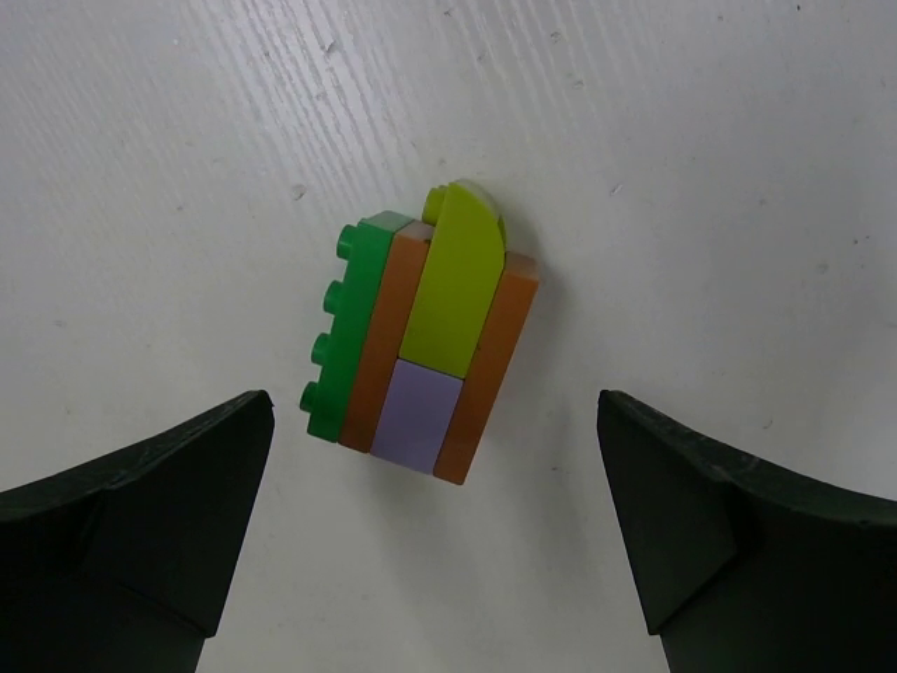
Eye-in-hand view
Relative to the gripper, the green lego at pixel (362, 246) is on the left.
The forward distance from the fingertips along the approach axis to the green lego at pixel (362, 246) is 26 mm.
